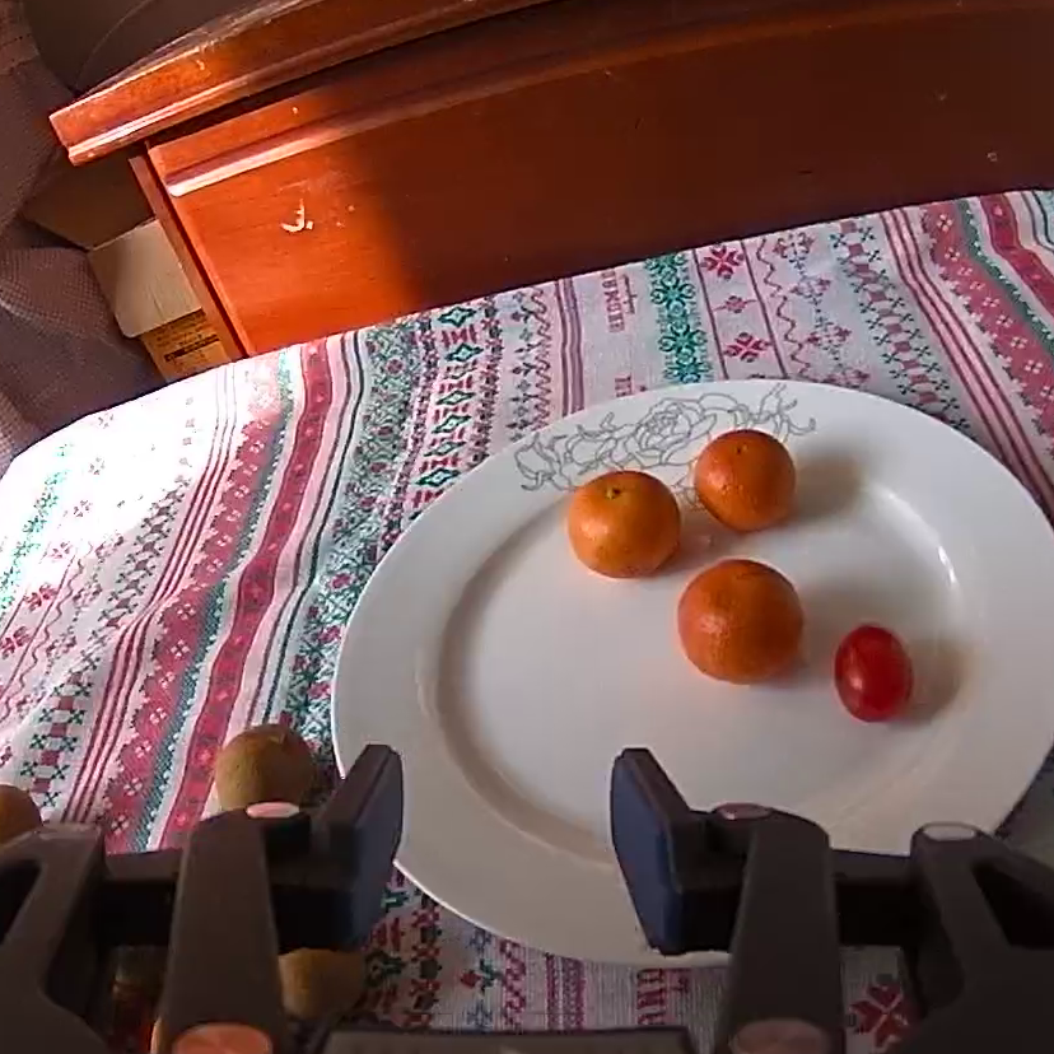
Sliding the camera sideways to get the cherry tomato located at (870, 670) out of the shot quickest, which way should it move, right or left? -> left
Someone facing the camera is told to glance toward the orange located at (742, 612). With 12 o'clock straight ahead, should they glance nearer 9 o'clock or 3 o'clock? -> 9 o'clock
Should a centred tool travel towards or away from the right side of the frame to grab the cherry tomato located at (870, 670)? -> towards
